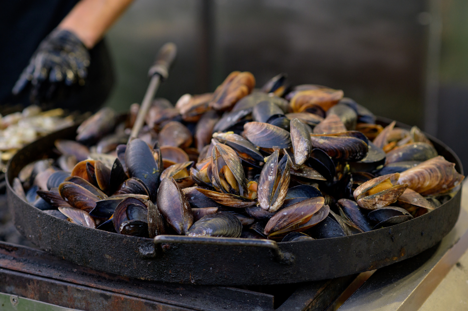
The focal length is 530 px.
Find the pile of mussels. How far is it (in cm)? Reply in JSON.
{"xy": [243, 166], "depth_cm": 59.1}
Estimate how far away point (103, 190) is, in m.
0.610
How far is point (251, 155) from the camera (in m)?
0.586
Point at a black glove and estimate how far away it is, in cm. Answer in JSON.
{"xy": [55, 65], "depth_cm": 93.0}
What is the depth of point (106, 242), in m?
0.517
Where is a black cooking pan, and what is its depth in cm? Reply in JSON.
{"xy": [223, 252], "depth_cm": 49.8}
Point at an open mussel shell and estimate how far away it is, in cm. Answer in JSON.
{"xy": [432, 177], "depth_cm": 60.0}
